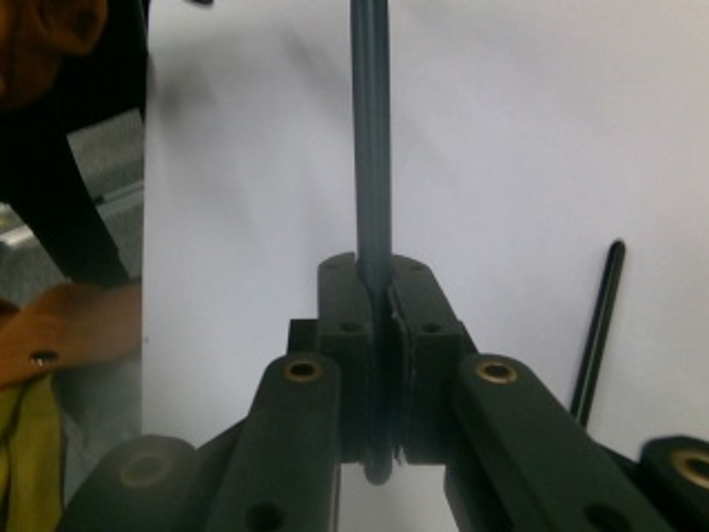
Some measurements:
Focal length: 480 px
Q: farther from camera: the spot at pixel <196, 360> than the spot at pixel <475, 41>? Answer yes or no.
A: no
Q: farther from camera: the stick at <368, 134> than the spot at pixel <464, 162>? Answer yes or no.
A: no
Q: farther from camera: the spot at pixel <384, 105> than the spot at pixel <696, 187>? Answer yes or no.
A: no
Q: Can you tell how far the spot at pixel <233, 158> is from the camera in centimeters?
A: The depth is 27.5 cm.
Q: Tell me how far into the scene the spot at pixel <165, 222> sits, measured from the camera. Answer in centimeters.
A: It's 25.4 cm away.
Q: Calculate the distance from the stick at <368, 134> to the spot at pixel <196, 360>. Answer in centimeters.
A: 14.4 cm
